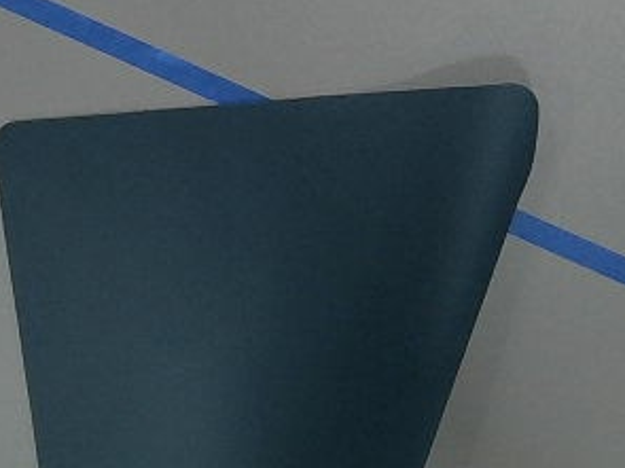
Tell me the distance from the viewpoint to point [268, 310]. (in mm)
The camera is 388 millimetres from point [268, 310].
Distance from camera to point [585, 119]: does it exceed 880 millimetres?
No
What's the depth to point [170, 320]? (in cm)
Close to 39.0 centimetres.
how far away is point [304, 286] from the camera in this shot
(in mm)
Looks like 385 millimetres.
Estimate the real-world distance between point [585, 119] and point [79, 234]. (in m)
Approximately 0.198 metres.
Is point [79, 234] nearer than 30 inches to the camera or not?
Yes
